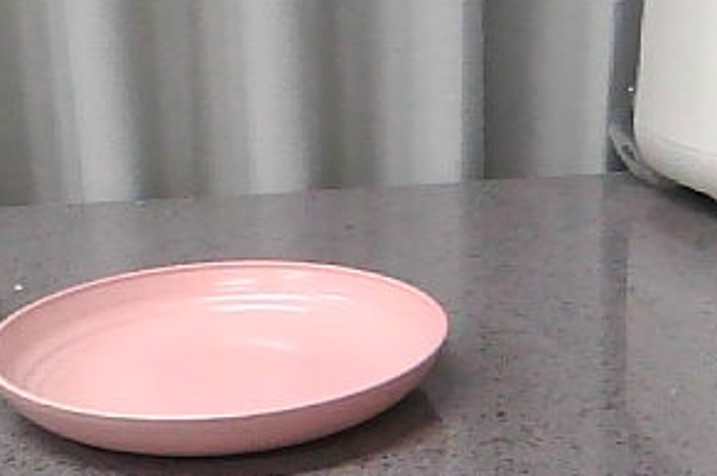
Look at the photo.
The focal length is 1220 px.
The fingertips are 13 centimeters off the counter.
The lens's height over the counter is 20 centimeters.
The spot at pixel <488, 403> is 0 centimeters above the counter.
